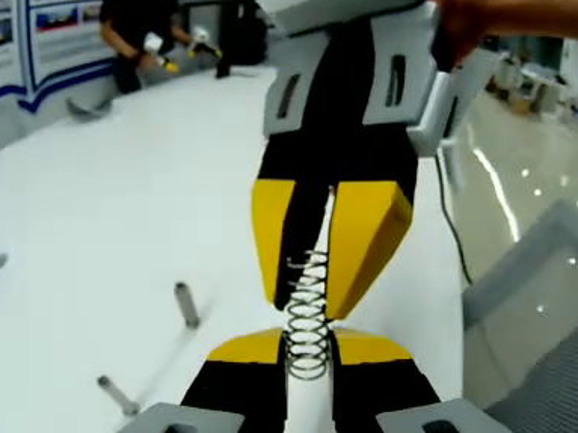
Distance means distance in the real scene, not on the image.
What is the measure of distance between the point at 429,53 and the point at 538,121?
5672mm

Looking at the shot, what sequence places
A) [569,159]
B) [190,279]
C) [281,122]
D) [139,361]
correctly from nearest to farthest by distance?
[281,122] < [139,361] < [190,279] < [569,159]

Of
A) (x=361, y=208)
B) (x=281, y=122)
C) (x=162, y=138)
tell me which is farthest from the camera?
(x=162, y=138)

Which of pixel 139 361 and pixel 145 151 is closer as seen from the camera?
pixel 139 361

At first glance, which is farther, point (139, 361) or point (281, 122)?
point (139, 361)

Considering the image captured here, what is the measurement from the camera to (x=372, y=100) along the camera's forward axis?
109mm

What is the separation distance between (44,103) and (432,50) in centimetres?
242.6

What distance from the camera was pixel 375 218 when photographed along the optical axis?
0.313 ft

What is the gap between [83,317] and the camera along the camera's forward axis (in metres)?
0.290

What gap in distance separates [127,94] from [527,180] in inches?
125.84

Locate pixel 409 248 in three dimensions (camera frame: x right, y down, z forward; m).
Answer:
(0.160, 0.045, 0.407)

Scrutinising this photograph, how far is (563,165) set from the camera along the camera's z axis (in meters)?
2.691

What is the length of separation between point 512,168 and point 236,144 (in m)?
3.037

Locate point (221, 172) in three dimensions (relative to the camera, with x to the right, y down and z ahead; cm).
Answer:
(-12.6, -7.9, 57.9)

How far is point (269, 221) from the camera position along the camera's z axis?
0.386 ft

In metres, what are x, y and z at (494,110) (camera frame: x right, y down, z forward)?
(3.307, -1.614, 4.186)

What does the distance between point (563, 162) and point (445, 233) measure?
388.8 centimetres

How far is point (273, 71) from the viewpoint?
1.548 m

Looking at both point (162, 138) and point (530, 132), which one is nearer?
point (162, 138)

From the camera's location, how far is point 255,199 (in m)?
0.125

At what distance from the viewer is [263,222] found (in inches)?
4.70

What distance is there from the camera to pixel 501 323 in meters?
0.276

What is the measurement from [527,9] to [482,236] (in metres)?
1.963
